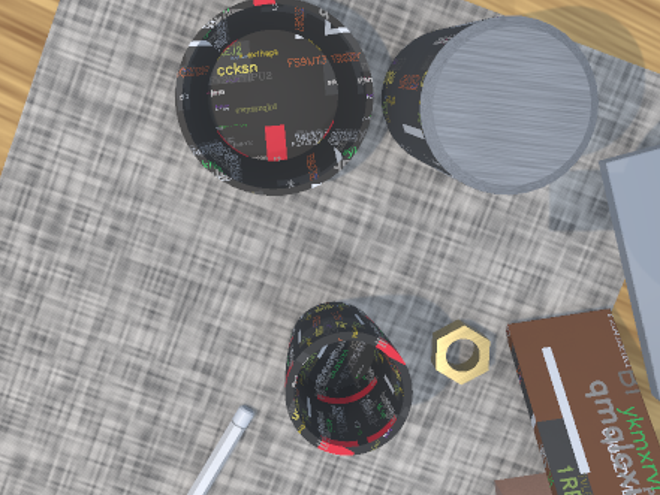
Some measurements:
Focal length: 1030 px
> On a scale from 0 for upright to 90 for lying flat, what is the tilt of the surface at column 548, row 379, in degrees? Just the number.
48
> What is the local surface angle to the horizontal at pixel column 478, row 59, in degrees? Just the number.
0
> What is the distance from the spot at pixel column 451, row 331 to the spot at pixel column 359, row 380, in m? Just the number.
0.05
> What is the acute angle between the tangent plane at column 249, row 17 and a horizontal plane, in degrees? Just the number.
73
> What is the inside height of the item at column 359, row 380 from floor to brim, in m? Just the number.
0.07
